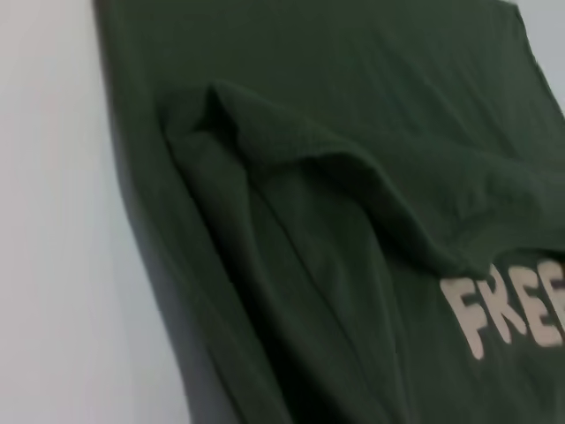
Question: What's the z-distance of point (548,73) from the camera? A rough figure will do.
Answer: Looks like 61 cm.

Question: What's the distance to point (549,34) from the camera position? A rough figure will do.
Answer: Somewhere near 69 cm.

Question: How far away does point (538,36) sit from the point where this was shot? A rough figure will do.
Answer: Depth: 65 cm.

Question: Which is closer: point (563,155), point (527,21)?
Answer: Looks like point (563,155).

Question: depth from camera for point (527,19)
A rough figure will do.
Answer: Looks like 66 cm.

